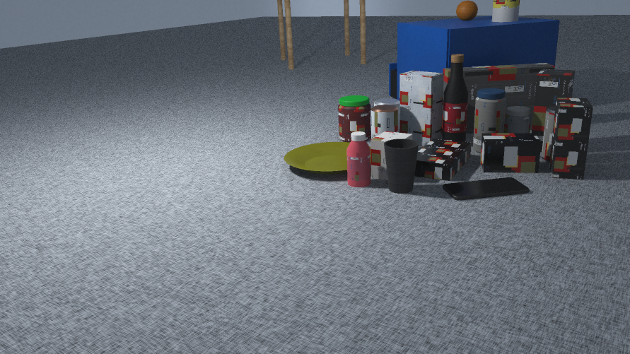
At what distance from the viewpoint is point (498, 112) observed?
1.269 meters

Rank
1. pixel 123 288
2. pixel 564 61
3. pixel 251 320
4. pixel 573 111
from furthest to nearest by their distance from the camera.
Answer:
pixel 564 61 > pixel 573 111 > pixel 123 288 > pixel 251 320

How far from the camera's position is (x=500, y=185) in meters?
1.095

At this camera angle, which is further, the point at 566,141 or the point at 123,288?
the point at 566,141

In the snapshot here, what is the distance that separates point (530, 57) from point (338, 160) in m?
0.708

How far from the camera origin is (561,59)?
2.620 metres

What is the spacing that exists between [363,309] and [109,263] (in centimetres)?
43.4

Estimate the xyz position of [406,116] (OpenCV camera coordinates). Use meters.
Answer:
(0.242, -0.160, 1.406)

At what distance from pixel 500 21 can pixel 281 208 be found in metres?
0.980

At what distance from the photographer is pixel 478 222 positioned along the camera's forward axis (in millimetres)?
955

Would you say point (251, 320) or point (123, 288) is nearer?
point (251, 320)

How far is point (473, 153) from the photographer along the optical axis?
4.337 ft

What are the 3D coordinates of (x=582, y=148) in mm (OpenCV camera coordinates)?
(551, -60, 1103)

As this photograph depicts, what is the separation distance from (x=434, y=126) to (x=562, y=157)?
13.60 inches

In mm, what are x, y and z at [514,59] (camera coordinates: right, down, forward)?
(582, -342, 1559)

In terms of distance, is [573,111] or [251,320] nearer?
[251,320]

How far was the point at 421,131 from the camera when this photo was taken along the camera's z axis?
1.387 metres

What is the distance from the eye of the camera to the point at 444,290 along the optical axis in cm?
75.5

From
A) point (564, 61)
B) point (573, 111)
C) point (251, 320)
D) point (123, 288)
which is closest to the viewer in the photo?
point (251, 320)

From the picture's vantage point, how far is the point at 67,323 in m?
0.723

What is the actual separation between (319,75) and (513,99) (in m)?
1.202

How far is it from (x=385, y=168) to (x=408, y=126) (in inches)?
11.25

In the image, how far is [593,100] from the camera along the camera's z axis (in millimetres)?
1785
